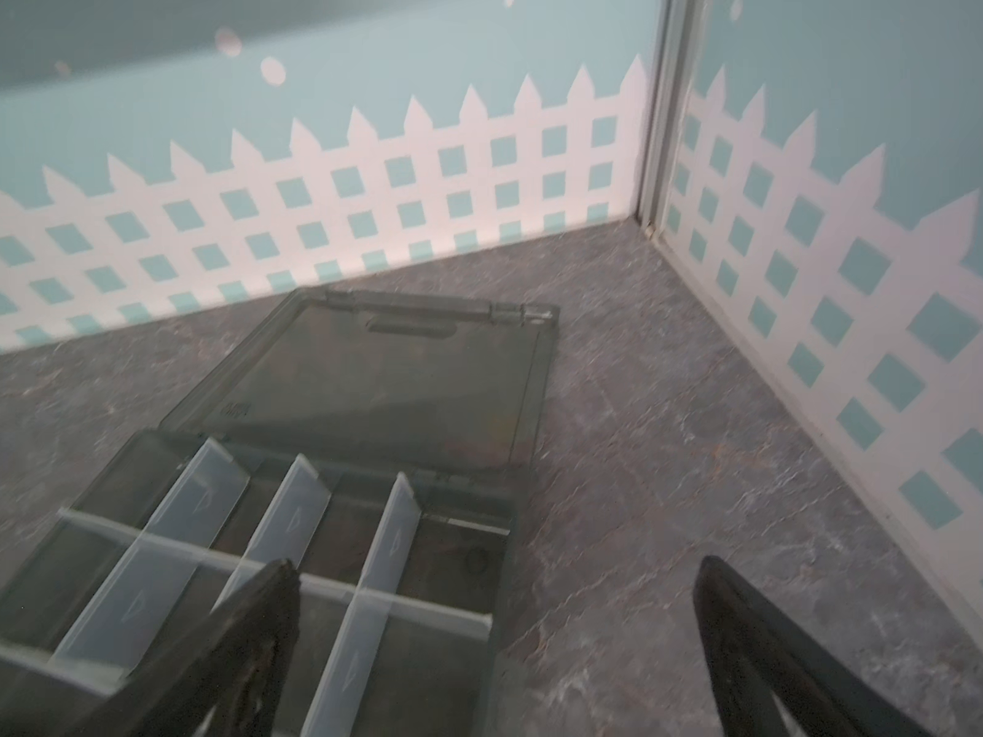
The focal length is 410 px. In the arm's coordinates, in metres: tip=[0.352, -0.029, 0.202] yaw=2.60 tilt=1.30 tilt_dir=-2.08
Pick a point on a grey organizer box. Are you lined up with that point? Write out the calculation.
Grey organizer box: pixel (193, 469)
Going straight down, the gripper lands at: (533, 735)
Gap right in the picture ~ -0.221 m
Gap up in the picture ~ 0.121 m
Picture right, in the arm's axes = (cos(yaw), sin(yaw)) = (cos(2.60), sin(2.60)) = (-0.857, 0.516)
Picture up, in the arm's axes = (-sin(yaw), cos(yaw)) = (-0.516, -0.857)
Move = gap right * picture right + gap up * picture up = -0.221 * (-0.857, 0.516) + 0.121 * (-0.516, -0.857) = (0.127, -0.218) m
Target = tip + move = (0.352, -0.029) + (0.127, -0.218) = (0.479, -0.247) m
Distance to move = sqrt(0.127**2 + (-0.218)**2) = 0.252 m
Lined up (within 0.02 m)? 0.252 >= 0.02, so no
